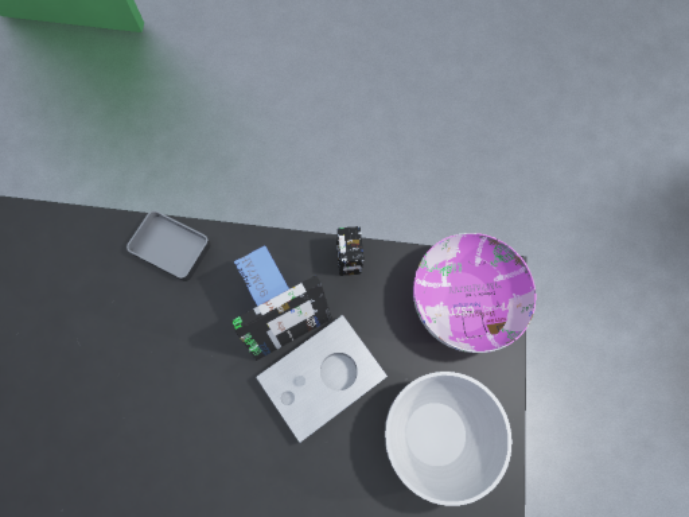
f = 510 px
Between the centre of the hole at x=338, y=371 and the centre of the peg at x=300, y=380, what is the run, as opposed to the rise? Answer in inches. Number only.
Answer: 2
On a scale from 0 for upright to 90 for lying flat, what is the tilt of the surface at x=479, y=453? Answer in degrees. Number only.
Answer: 34
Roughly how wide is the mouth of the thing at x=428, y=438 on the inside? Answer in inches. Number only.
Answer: 5
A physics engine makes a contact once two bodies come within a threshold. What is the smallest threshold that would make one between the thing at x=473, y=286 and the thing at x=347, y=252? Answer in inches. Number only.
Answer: 3
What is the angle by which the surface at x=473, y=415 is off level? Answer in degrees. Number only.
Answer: 52
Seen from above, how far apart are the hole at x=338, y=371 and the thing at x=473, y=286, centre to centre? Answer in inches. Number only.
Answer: 8
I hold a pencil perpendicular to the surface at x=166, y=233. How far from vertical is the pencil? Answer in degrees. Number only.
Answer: 0
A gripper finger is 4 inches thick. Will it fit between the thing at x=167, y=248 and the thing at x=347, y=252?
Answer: Yes
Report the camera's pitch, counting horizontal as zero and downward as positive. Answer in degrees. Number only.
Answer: 73
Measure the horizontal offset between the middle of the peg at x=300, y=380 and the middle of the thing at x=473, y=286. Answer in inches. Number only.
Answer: 10
